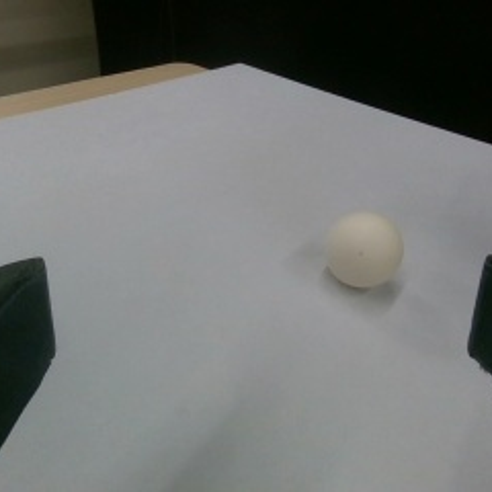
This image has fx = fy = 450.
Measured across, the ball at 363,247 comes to 3.7 cm.
